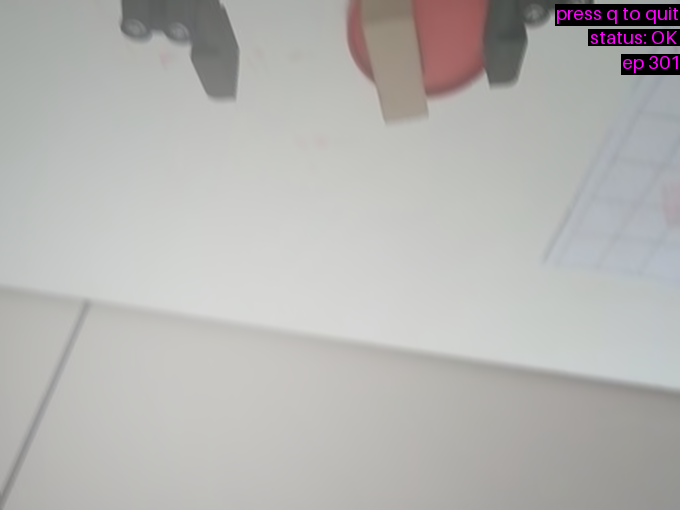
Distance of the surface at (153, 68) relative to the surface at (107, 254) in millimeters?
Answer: Around 158 millimetres, point to point.
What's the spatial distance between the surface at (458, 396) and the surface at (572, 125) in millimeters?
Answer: They're about 227 millimetres apart.
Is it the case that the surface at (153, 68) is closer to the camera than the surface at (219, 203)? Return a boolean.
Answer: True
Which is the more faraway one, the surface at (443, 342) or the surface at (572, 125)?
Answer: That's the surface at (443, 342).
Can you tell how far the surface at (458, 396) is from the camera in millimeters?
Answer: Depth: 437 millimetres.
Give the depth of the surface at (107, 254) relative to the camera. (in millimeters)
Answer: Its depth is about 404 millimetres.
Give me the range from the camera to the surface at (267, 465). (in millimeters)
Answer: Approximately 392 millimetres.
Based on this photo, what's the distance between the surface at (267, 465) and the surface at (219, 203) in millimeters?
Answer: Around 173 millimetres.
